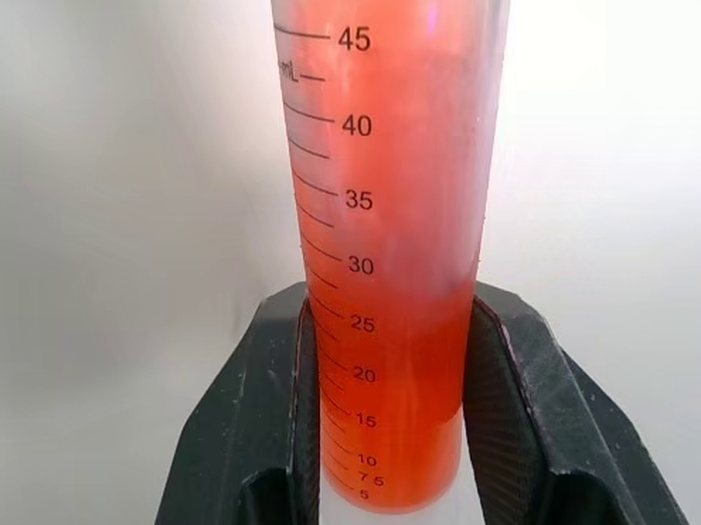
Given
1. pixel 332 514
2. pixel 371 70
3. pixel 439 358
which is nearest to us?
pixel 371 70

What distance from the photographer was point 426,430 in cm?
8.7

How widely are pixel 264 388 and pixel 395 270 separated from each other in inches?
0.83

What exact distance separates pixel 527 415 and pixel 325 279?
30 millimetres

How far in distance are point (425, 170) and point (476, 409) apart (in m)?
0.04

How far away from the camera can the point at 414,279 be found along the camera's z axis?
70 millimetres

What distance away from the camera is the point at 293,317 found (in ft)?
0.26

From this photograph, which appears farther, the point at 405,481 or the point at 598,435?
the point at 405,481

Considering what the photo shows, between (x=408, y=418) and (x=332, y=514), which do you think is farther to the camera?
(x=332, y=514)

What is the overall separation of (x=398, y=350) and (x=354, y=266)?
0.046 ft

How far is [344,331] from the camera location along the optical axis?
77 mm

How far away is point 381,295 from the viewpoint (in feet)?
0.23

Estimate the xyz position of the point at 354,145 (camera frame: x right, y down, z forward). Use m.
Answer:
(0.000, -0.013, 0.062)

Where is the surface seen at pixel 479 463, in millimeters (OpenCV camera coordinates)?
(18, 28, 80)

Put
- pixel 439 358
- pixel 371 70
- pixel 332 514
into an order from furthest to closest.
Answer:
pixel 332 514, pixel 439 358, pixel 371 70

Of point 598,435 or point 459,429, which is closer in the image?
point 598,435

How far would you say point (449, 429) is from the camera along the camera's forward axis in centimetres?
9.1

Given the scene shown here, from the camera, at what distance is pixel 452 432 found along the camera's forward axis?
0.09m

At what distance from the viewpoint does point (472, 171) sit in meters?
0.07

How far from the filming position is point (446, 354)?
0.259 feet

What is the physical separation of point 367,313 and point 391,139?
0.02 m

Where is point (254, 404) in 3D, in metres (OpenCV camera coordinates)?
(-0.011, 0.016, 0.064)

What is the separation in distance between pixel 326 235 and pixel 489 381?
0.03 meters
